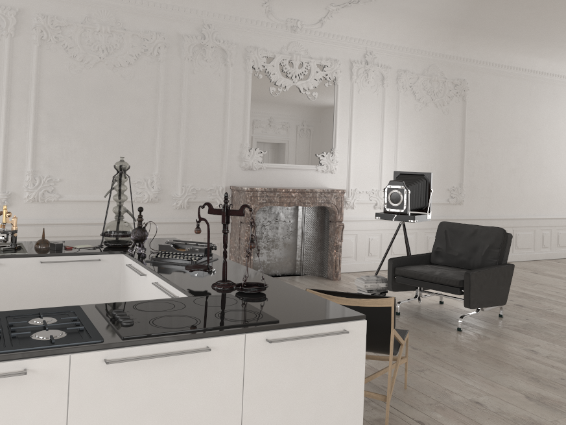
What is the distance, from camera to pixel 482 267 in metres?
6.14

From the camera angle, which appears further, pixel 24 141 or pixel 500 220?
pixel 500 220

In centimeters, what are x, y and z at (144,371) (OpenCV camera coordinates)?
(-48, 55, 208)

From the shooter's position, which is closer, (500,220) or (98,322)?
(98,322)

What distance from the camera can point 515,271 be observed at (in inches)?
364

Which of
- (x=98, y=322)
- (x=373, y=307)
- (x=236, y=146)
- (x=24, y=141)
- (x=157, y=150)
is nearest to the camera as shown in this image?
(x=98, y=322)

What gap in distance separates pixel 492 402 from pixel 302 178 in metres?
4.61

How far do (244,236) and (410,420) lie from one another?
3.92 metres

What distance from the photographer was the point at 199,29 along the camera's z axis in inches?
281

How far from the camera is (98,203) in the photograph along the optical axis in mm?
6775

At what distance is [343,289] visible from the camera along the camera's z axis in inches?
291

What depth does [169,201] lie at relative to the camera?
719cm

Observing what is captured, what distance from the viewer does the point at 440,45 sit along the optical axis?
9.01 metres

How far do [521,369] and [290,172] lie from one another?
165 inches

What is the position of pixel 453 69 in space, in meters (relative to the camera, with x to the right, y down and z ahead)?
(2.82, -2.35, 9.26)

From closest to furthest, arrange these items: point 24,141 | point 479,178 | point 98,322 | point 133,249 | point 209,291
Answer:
1. point 98,322
2. point 209,291
3. point 133,249
4. point 24,141
5. point 479,178

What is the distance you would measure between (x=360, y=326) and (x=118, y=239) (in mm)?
2229

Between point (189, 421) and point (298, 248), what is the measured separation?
6.10m

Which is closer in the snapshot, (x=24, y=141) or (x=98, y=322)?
(x=98, y=322)

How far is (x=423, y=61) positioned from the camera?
8931 mm

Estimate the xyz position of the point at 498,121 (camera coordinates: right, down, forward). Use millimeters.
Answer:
(3761, -1592, 9842)

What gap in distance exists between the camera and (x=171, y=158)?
7144 millimetres

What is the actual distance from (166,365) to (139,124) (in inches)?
206
